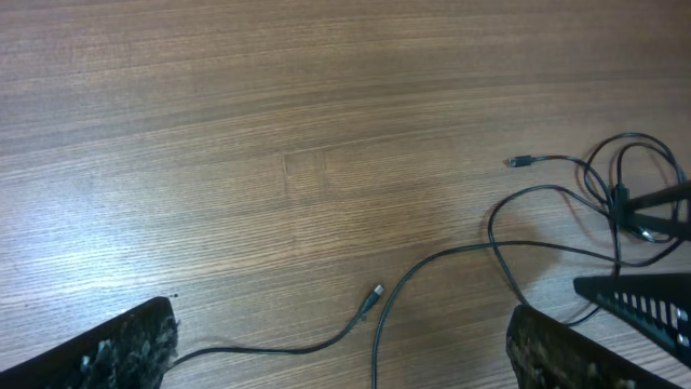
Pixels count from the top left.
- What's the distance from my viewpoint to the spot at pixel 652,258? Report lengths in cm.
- 36.1 centimetres
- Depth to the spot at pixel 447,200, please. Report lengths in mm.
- 343 millimetres
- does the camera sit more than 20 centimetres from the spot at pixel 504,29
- yes
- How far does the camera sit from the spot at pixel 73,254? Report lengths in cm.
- 28.2 centimetres
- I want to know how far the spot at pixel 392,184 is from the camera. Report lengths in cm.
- 33.8 centimetres
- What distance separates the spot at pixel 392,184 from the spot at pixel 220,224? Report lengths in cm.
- 16.1 centimetres
